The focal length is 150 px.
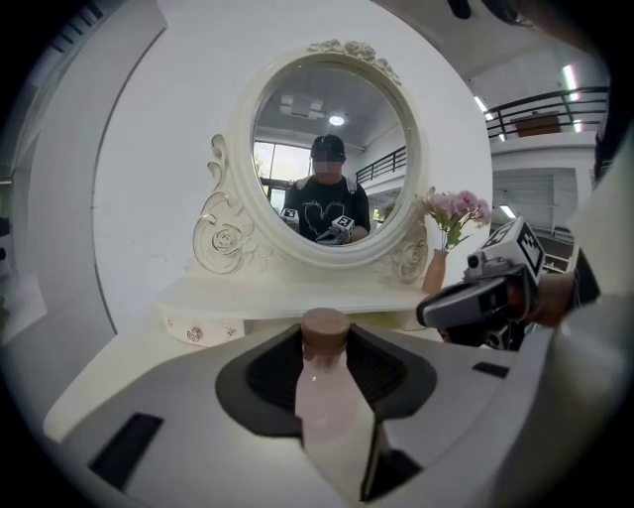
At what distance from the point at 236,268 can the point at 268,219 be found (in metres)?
0.135

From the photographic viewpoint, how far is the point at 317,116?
12.45 inches

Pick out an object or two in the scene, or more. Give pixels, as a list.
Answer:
- small container (327, 397)
- large oval mirror (317, 159)

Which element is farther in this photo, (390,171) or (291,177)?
(390,171)

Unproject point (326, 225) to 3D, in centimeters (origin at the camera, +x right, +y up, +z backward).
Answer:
(2.0, 7.0, -37.6)

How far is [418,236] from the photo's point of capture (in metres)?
0.412

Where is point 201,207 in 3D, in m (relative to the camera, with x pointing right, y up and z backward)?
(-0.253, 0.098, -0.268)

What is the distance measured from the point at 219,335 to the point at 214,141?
0.391 meters

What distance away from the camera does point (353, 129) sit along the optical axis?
1.135ft

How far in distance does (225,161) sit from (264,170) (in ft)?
0.289

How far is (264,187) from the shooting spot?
0.318 m

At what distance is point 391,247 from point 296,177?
314 millimetres

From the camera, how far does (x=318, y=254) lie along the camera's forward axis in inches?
13.51

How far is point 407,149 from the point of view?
1.251 feet

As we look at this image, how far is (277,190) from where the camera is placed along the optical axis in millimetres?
332

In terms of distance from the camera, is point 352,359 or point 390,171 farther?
point 390,171

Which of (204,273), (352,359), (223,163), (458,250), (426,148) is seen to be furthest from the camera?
(458,250)

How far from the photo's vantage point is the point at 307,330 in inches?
3.83
